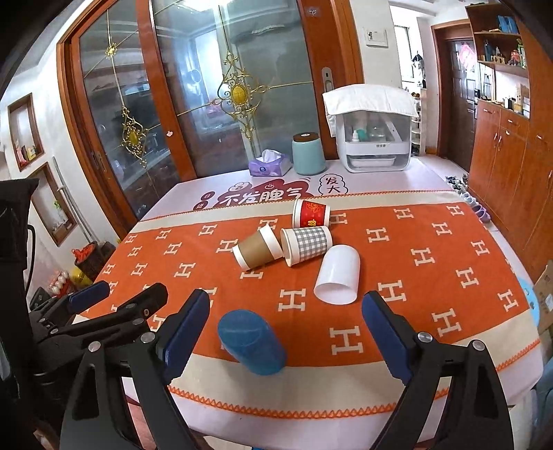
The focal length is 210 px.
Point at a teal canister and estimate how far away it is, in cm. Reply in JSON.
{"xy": [308, 154], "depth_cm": 68.7}
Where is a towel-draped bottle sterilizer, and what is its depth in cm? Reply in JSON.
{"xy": [374, 137], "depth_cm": 61.3}
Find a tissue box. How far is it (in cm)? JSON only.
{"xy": [270, 164], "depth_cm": 75.6}
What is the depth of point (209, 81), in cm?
67.3
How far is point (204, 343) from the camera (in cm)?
31.6
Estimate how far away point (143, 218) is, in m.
0.742
